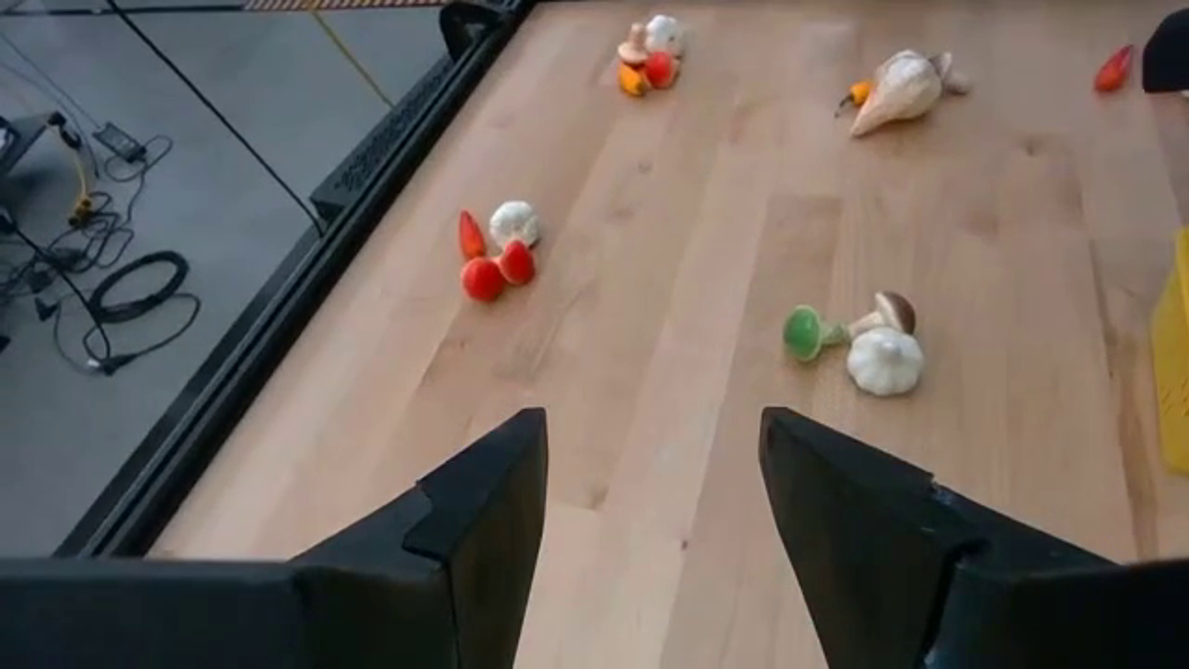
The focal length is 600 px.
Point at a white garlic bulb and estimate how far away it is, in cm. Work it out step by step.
Location: (885, 359)
Endpoints: (885, 327), (885, 394)
Size in the image = 394 − 327 = 67 px
True size ≈ 3.5 cm
Depth = focal length × true size ÷ size in the image = 600 × 3.5 ÷ 67 = 31.3 cm
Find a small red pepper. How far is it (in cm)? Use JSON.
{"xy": [1111, 75], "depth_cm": 42.2}
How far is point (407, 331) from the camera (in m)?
0.416
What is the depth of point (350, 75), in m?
2.652
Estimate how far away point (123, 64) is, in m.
3.205
